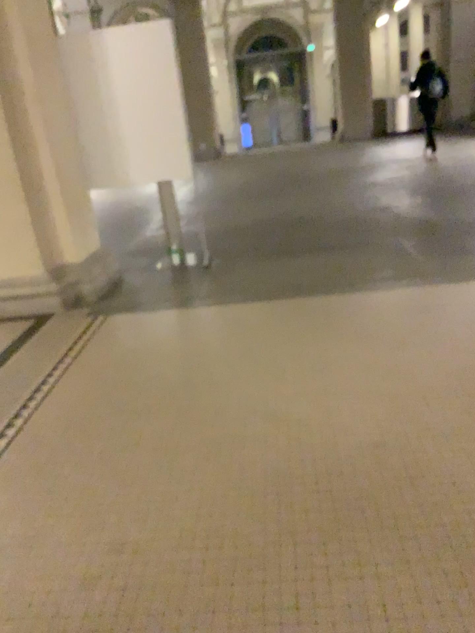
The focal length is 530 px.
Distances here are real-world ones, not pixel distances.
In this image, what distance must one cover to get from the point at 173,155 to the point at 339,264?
5.48 ft

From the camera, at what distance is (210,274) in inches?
167

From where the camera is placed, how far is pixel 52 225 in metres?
3.95

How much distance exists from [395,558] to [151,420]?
1.17 m

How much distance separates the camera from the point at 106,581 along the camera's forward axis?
1508mm

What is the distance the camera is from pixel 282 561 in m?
1.51

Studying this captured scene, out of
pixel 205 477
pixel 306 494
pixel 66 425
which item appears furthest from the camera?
pixel 66 425

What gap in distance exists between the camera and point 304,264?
13.8ft

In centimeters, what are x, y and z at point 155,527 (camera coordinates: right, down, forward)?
(-26, 69, 169)

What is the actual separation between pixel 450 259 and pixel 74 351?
2729 mm

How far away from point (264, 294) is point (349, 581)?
2.35 m

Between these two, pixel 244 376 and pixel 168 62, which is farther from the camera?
pixel 168 62

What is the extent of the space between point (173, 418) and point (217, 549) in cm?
78

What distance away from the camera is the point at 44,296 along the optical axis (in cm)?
394

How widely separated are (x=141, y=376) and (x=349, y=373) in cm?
102

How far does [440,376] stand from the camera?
2357 millimetres

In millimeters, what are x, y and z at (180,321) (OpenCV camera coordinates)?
(-346, 74, 3309)

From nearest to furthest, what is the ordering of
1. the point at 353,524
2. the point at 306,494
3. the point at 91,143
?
the point at 353,524 < the point at 306,494 < the point at 91,143

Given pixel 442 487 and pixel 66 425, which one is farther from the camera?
pixel 66 425

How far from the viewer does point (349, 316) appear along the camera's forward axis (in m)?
3.08

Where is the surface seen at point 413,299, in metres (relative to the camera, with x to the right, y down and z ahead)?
(1.07, -0.06, 3.23)

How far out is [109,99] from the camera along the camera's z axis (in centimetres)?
437

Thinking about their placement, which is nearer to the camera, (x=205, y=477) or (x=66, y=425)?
(x=205, y=477)
